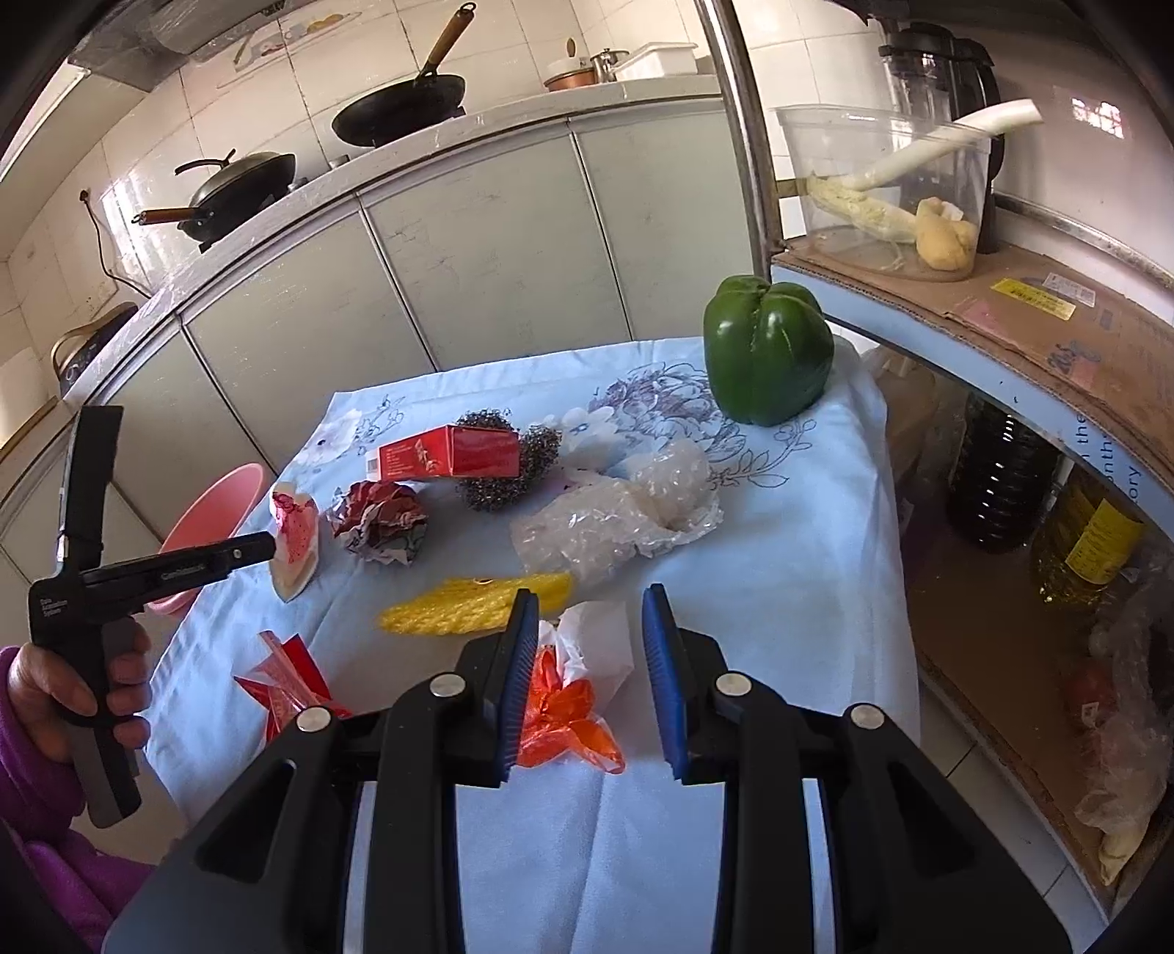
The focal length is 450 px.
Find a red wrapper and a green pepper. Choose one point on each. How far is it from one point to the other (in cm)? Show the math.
Red wrapper: at (442, 452), depth ≈ 20.9 cm
Green pepper: at (768, 336), depth ≈ 21.5 cm
Offset across the image ≈ 17.6 cm
Depth offset = 21.5 - 20.9 = 0.6 cm
Straight-line distance = √(offset across the image² + depth offset²) = √(17.6² + 0.6²) = 17.6 cm
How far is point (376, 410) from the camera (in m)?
0.42
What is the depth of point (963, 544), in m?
0.50
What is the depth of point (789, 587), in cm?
18.3
